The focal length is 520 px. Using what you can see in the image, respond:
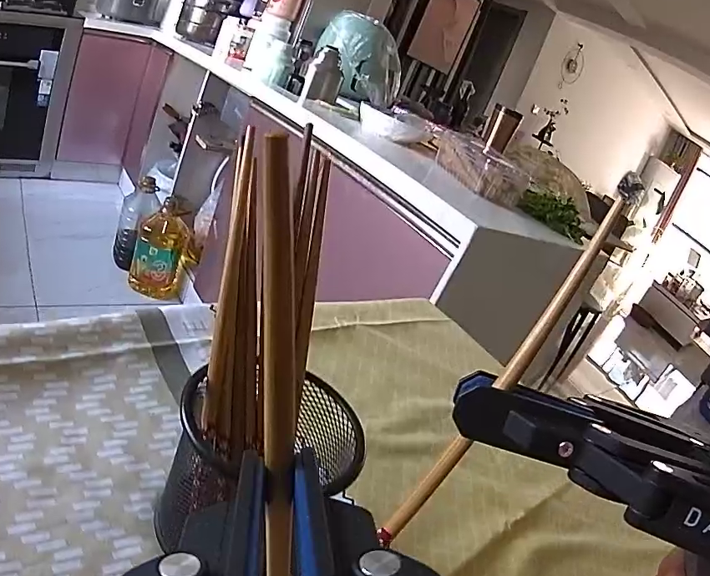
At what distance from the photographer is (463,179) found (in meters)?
1.08

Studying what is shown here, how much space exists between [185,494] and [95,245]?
1.84m

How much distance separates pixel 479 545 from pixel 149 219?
1.53 metres

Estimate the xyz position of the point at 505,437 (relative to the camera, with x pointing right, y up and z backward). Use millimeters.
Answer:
(51, -47, -159)

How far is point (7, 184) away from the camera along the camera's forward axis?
190.4 centimetres

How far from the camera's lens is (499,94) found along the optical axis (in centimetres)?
439.7

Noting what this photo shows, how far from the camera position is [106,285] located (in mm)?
1624

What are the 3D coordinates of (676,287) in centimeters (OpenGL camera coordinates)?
(342.9, 8.4, -468.3)

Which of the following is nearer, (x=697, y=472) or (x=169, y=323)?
(x=697, y=472)

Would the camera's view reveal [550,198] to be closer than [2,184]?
Yes

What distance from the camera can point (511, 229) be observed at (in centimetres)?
89.8

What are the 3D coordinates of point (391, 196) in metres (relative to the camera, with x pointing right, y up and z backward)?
(0.070, 0.170, -0.946)

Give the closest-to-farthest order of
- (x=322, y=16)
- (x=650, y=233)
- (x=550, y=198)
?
(x=550, y=198)
(x=322, y=16)
(x=650, y=233)

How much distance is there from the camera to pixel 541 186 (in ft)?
3.95

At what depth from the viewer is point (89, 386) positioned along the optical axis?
1.014 feet

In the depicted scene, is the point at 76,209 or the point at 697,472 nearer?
the point at 697,472

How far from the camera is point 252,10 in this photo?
177.7 cm

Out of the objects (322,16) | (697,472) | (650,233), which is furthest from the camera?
(650,233)

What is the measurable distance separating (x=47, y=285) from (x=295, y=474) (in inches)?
66.63

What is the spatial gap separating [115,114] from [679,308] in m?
4.73

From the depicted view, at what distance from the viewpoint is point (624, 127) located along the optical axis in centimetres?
532.4

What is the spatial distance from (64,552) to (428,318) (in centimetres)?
48.2

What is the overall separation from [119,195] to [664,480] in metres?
2.47
